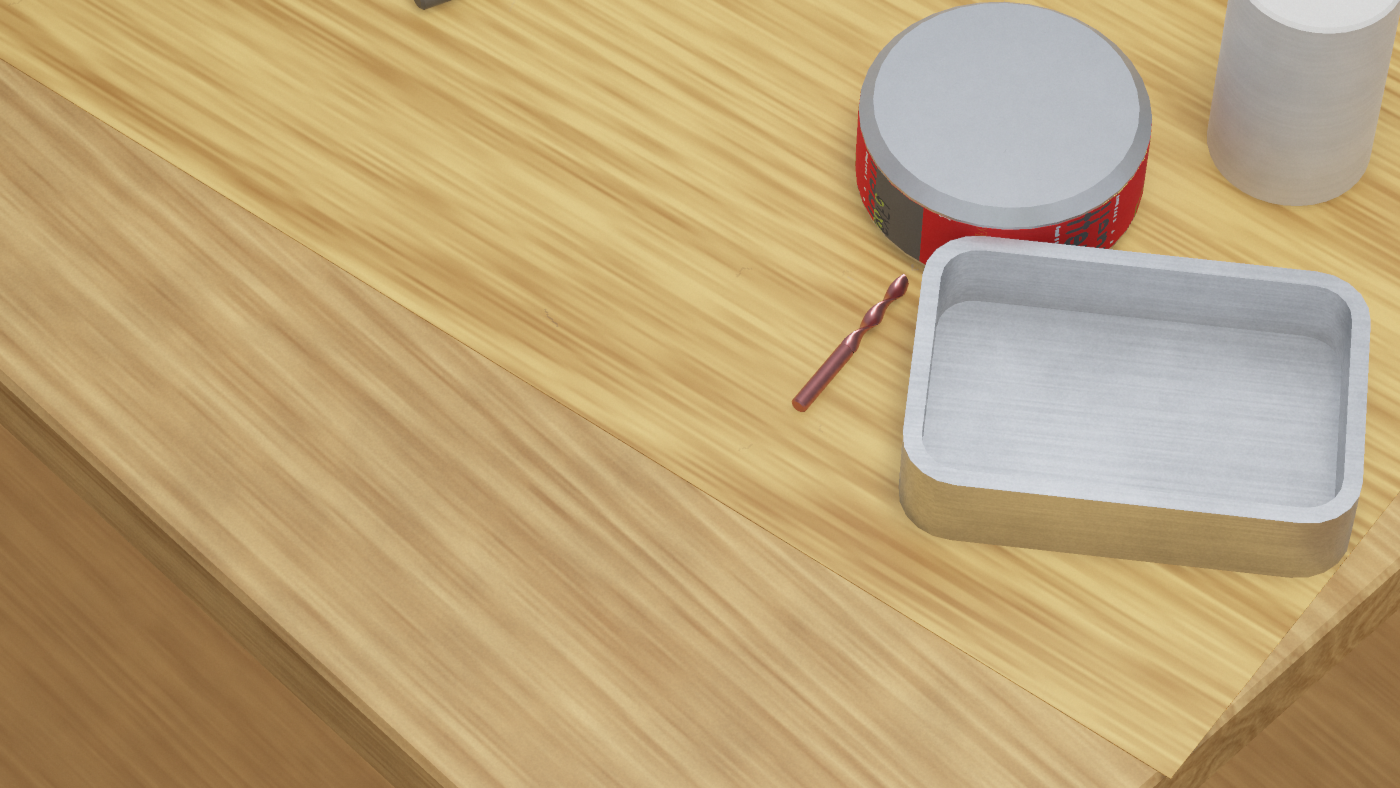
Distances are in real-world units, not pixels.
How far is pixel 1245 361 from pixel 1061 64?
0.10 metres

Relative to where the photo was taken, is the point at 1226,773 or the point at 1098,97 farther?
the point at 1226,773

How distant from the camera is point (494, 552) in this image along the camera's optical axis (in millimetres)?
1236

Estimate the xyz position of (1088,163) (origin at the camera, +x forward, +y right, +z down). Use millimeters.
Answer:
(1275, 111, -66)

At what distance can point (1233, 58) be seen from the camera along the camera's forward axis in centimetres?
127.8

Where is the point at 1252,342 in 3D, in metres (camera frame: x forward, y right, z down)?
(1.277, 0.158, -0.015)

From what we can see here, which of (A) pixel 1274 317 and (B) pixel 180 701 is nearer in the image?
(A) pixel 1274 317

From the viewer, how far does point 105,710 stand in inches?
90.17

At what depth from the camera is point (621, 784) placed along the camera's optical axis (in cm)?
119.2

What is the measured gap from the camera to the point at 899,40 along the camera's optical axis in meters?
1.30

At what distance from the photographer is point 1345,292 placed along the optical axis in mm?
1258

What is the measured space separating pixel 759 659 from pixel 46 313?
0.773 ft

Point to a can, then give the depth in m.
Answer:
(1001, 131), 1.281 m

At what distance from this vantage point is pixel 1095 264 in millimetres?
1265

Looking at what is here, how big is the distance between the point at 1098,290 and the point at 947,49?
0.09 m

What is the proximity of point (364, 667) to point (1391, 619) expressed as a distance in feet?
3.96

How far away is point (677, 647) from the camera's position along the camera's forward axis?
47.97 inches

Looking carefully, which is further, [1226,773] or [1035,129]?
[1226,773]
